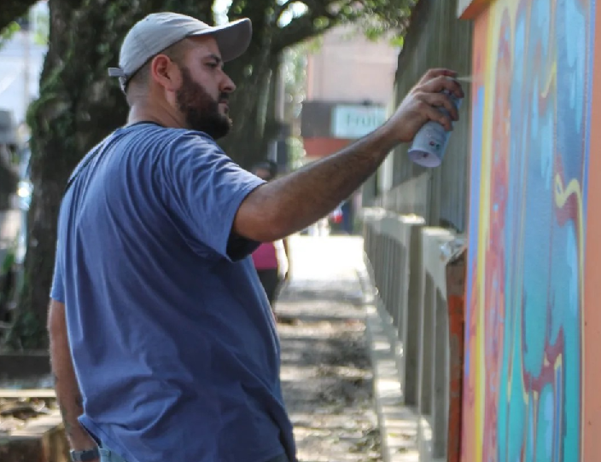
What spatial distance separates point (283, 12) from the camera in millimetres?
35074

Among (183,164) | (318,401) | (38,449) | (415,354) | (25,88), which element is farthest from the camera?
(25,88)

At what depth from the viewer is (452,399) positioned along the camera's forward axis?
6.79 meters

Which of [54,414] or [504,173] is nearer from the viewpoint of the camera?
[504,173]

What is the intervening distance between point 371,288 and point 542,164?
1037 inches

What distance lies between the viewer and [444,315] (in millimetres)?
9420

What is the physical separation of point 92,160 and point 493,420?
3.85 feet

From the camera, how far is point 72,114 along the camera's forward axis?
17.6 metres

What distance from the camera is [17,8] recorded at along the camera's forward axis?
22.4m

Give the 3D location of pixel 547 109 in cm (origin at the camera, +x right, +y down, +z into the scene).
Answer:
(46, -23, 412)

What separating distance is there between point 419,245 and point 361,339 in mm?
12609

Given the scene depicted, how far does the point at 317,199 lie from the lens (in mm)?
4462

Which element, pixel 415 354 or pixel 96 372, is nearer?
pixel 96 372

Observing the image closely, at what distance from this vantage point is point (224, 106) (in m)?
5.60

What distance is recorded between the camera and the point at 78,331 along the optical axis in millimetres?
5331

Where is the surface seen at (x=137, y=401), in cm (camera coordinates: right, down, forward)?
(-37, 39, 505)

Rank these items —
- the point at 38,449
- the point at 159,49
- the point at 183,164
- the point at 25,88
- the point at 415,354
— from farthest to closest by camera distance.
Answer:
1. the point at 25,88
2. the point at 415,354
3. the point at 38,449
4. the point at 159,49
5. the point at 183,164

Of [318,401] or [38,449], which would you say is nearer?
[38,449]

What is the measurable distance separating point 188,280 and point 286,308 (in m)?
26.4

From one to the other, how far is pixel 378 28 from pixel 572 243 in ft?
123

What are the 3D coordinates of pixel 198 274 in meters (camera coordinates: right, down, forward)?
(-0.23, 0.10, 4.99)

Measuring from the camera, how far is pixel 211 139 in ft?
16.7

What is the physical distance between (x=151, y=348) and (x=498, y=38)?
1179 mm
